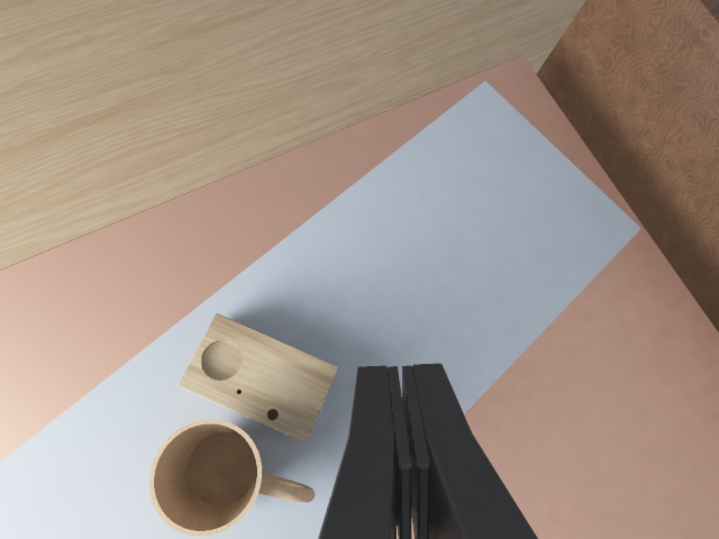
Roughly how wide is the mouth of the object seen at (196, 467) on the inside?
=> 2.7 in
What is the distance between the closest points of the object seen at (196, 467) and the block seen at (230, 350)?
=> 0.4 in
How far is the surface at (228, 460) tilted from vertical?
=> 90 degrees
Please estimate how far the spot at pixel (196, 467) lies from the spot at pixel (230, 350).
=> 4.0 in
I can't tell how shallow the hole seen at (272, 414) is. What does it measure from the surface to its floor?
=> 0.6 in
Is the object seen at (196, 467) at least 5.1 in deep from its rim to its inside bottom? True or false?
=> false
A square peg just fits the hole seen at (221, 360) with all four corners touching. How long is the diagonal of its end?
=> 1.3 in
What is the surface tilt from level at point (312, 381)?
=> 0 degrees
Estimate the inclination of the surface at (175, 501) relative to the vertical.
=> 4 degrees
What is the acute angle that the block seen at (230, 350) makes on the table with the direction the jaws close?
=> 25 degrees
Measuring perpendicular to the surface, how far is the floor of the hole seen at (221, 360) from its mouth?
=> 0.2 in
